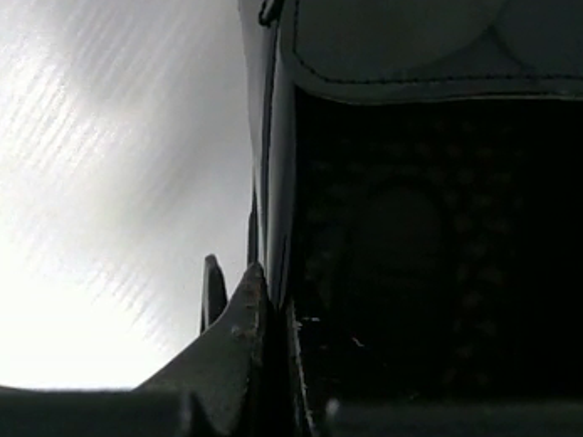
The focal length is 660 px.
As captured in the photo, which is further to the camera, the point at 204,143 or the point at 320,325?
the point at 204,143

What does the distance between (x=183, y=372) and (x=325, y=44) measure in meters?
0.061

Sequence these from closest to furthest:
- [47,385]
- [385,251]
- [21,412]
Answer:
[21,412], [385,251], [47,385]

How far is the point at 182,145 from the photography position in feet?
0.854

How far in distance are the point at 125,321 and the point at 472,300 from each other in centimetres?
18.4

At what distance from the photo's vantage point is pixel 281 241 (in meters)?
0.118

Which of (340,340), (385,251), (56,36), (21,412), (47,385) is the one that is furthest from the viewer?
(47,385)

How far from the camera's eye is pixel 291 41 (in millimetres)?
115

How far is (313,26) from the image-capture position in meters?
0.115

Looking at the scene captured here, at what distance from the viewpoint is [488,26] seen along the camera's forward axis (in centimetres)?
10.6

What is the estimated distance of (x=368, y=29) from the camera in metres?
0.112

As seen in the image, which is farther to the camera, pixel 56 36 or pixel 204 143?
pixel 204 143

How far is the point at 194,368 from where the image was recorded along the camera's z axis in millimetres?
86

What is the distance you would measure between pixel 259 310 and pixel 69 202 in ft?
0.565

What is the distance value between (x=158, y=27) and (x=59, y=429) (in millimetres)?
210

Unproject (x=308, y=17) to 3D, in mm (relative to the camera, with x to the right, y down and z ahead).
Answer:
(3, -36, 116)

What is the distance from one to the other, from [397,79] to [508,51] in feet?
0.059

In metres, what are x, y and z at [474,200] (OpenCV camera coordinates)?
(0.052, -0.005, 0.188)

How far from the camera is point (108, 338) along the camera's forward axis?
1.043 feet

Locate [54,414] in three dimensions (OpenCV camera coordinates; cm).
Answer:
(-1.2, 1.0, 3.3)

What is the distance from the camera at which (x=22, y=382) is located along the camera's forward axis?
1.043ft

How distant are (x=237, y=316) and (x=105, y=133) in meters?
0.159

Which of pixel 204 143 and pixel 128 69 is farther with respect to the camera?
pixel 204 143
